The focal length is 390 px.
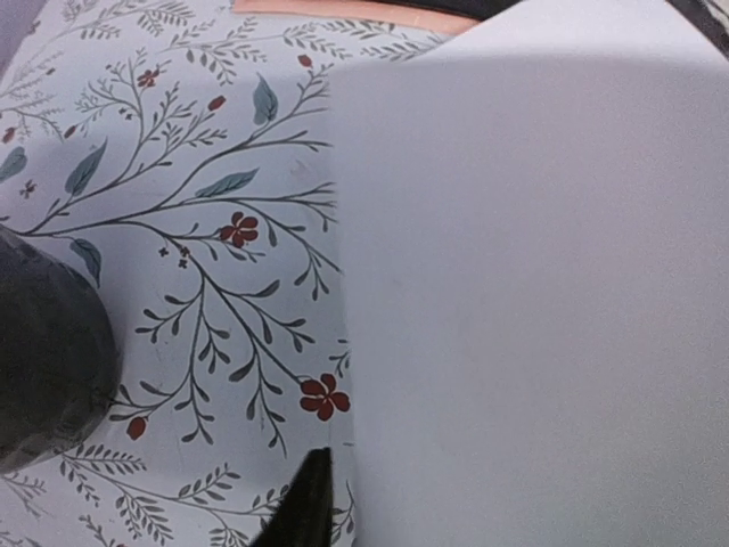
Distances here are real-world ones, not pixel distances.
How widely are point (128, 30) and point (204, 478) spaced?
24.6cm

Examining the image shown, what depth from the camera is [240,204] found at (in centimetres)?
15.9

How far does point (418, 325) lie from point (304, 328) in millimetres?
46

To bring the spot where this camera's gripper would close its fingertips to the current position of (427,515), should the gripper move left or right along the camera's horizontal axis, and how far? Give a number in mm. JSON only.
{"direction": "right", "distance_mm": 27}

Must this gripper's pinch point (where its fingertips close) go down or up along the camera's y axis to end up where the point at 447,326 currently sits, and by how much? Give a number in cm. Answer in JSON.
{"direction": "up", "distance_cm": 2.7}

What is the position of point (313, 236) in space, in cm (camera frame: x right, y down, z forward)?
(-1.9, -1.3, 15.9)

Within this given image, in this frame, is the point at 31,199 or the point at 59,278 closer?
the point at 59,278

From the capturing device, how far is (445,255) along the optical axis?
0.546 feet

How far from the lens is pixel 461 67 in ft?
0.628

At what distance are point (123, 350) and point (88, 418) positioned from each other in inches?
1.30

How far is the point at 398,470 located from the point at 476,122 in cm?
16.9

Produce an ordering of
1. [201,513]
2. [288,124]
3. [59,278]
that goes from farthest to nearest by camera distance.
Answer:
1. [288,124]
2. [201,513]
3. [59,278]

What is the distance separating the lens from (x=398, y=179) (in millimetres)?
170

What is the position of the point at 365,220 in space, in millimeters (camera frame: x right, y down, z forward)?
(2, -20, 163)

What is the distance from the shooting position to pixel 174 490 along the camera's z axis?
0.420 feet

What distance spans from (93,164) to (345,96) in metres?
0.130

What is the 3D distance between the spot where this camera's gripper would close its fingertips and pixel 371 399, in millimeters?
53

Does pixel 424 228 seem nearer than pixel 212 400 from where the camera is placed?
No

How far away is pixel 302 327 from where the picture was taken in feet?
0.491

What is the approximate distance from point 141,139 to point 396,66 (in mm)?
134

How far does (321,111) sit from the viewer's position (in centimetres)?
17.3

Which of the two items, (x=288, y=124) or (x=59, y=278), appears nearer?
(x=59, y=278)

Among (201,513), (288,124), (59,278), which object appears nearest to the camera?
(59,278)

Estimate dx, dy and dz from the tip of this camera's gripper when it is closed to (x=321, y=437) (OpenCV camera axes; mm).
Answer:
(-16, 14, 47)

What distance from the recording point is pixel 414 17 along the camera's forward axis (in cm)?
19.4

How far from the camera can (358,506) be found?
135mm

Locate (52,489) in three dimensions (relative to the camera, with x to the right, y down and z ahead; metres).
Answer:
(-0.141, 0.101, 0.118)
